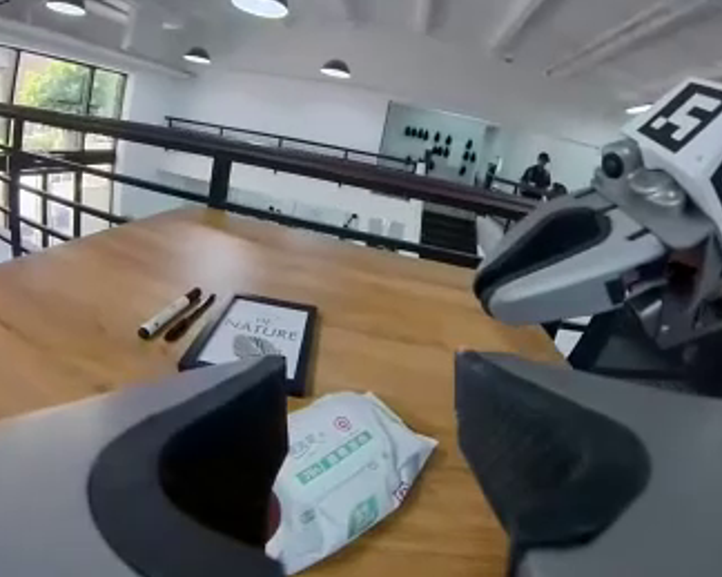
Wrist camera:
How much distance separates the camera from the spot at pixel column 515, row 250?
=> 203 mm.
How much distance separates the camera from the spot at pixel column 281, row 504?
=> 249 mm.
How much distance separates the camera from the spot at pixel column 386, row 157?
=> 6297 mm.
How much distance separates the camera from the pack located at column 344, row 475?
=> 279 mm.
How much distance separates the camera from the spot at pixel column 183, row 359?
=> 394 mm.
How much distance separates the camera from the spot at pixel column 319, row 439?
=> 303 mm.
